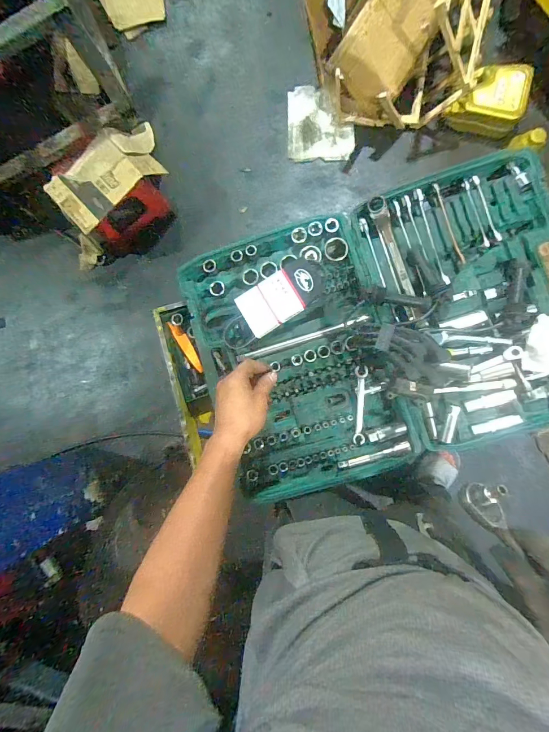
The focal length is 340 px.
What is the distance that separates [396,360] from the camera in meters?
0.498

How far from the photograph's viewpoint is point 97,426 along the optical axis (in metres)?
1.541

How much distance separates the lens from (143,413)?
164.6cm

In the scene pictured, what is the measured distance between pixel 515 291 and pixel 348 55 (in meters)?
1.130

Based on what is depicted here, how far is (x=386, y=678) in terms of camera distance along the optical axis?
0.234m

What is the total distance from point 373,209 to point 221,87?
1420mm

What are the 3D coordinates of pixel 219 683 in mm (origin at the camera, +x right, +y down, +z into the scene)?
(-47, 272, 293)

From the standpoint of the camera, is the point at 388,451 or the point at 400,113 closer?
the point at 388,451

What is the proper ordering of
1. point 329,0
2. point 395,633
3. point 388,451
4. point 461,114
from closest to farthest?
1. point 395,633
2. point 388,451
3. point 329,0
4. point 461,114

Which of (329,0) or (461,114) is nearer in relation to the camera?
(329,0)

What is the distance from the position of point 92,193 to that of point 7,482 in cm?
102.6

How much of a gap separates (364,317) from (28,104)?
1.363 metres

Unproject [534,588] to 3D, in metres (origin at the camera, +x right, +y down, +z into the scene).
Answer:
(0.286, 0.244, 0.375)

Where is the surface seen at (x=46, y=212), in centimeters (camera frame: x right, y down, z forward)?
(-93.1, -62.9, 139.6)

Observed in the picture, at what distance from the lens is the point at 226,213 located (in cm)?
154.5

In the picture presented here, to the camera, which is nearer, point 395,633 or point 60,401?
point 395,633

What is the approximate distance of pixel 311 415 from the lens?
60.6 cm

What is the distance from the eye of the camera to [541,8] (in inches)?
50.16

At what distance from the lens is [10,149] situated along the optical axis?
4.035 ft

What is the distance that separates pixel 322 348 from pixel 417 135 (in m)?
1.340

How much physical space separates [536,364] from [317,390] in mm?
347

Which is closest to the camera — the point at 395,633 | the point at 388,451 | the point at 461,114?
the point at 395,633

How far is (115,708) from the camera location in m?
0.230
